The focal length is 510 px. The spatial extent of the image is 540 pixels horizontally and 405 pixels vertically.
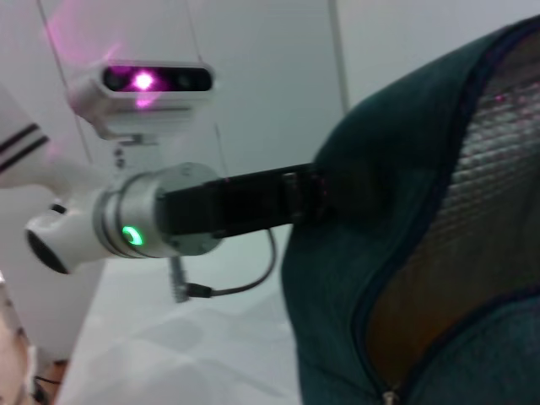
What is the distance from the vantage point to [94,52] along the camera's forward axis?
1.264m

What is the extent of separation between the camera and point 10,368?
188.6 cm

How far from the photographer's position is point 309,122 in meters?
1.402

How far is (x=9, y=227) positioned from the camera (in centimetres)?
156.8

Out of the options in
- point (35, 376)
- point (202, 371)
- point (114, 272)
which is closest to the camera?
point (202, 371)

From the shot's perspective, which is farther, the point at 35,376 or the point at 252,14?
the point at 35,376

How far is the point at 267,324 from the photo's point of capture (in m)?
0.474

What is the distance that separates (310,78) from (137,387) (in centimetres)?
107.6

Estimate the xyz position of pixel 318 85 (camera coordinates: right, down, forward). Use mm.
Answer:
(114, -317, 1366)

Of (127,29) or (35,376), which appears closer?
(127,29)

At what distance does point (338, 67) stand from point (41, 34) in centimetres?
73.5

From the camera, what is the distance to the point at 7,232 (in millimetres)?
1577

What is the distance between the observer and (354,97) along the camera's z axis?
1297 millimetres

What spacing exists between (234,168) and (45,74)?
20.70 inches

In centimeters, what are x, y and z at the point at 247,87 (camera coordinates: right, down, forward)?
(-7.4, -30.9, 134.7)

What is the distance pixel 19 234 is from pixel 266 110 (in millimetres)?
862

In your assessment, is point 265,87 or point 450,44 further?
point 265,87

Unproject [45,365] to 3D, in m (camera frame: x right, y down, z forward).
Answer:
(-0.798, 0.562, 1.792)

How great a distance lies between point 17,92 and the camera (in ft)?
4.181

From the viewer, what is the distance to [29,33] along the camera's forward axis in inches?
48.42

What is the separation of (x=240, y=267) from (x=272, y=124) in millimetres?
852

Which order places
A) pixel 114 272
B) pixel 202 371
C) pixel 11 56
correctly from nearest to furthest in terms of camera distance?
pixel 202 371, pixel 114 272, pixel 11 56

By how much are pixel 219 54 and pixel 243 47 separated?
0.063m
